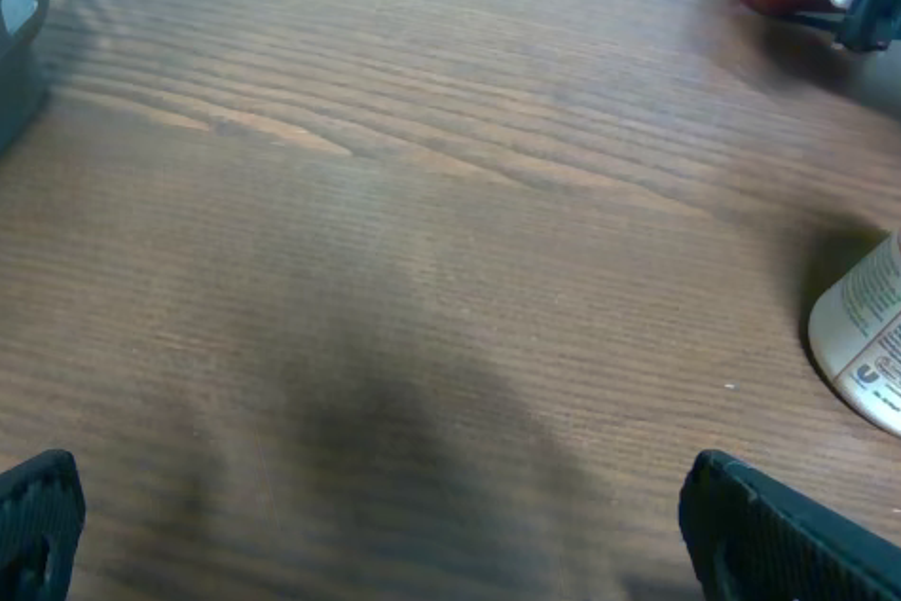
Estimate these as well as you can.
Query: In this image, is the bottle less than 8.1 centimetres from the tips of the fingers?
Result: Nope
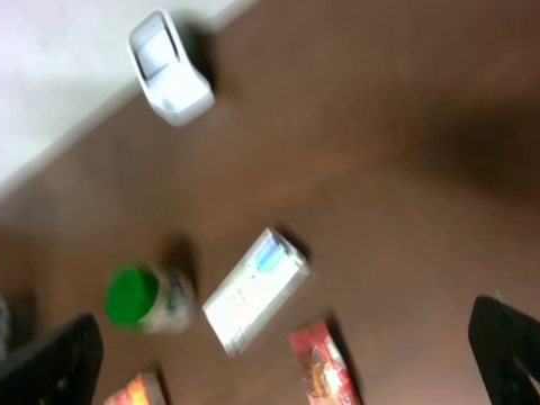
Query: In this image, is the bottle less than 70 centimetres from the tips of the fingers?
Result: Yep
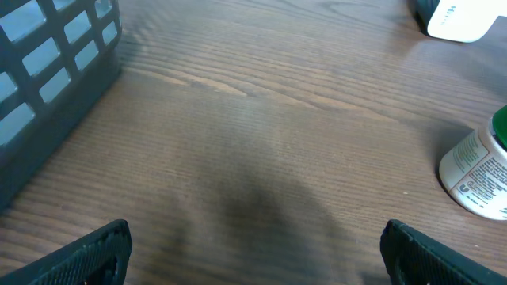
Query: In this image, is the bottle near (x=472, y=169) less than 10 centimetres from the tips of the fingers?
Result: Nope
